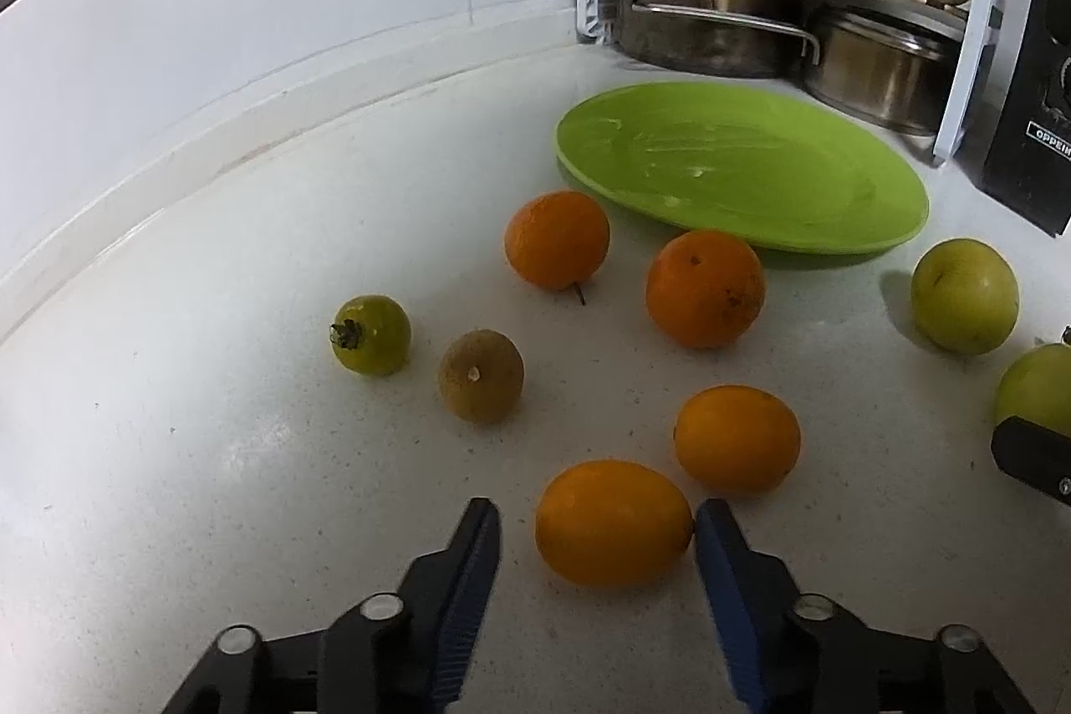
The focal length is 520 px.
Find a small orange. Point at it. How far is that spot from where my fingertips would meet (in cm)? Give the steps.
Where the fingertips would meet: at (595, 512), depth ≈ 13.1 cm
Small orange: at (707, 281), depth ≈ 16.0 cm
Ahead = object depth − fingertip depth = 16.0 − 13.1 = 2.9 cm
Right of the fingertips ≈ 3.6 cm
Down from the fingertips ≈ -6.6 cm
Straight-line distance = √(ahead² + right² + down²) = √(2.9² + 3.6² + (-6.6)²) = 8.1 cm
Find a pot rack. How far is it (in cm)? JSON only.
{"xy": [976, 36], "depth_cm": 21.5}
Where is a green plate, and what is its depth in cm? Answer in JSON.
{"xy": [767, 168], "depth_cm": 27.3}
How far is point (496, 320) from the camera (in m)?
0.194
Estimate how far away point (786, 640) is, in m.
0.070
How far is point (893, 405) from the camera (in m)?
0.166
